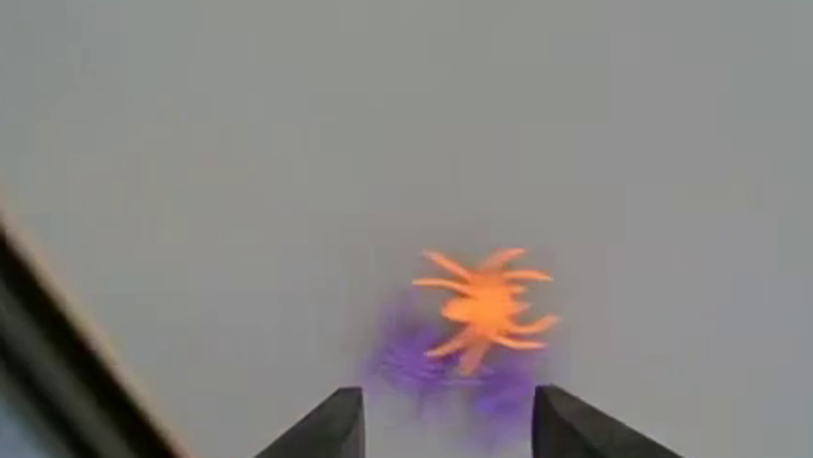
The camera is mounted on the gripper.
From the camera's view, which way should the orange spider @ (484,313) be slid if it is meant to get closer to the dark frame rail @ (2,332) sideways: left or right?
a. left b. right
a

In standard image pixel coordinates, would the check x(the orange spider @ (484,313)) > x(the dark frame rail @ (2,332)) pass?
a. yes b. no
a

